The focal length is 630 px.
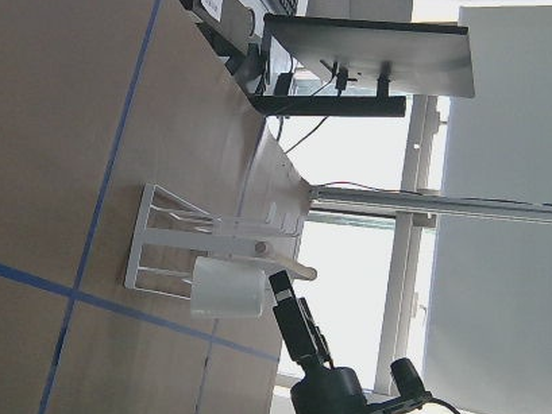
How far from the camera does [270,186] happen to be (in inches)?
48.18

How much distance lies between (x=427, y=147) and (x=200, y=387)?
2164mm

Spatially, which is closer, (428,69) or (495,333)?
(428,69)

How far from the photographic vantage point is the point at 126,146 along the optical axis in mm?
729

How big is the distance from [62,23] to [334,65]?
690 millimetres

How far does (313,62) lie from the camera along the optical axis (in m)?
1.21

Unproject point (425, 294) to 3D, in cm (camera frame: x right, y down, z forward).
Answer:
(63.9, 37.5, 274.5)

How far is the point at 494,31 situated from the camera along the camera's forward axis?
280.9 centimetres

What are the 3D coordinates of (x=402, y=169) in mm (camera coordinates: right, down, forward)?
(580, -174, 2927)

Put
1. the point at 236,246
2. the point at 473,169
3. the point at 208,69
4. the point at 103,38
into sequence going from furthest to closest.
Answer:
1. the point at 473,169
2. the point at 208,69
3. the point at 236,246
4. the point at 103,38

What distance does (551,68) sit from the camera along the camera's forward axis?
8.840 feet

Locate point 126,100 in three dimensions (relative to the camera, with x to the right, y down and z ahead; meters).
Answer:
(-0.174, -0.124, 0.719)

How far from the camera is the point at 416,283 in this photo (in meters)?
2.77

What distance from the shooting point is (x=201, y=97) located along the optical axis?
90.6 centimetres

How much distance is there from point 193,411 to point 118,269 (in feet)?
1.15

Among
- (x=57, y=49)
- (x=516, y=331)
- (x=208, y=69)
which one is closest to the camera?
(x=57, y=49)

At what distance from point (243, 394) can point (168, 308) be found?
396 mm

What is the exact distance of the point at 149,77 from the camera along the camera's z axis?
762mm

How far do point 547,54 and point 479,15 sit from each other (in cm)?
34.4

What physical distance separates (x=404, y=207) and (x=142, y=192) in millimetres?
773

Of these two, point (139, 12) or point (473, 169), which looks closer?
point (139, 12)

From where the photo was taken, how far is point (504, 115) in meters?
2.71

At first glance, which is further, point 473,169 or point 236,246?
point 473,169
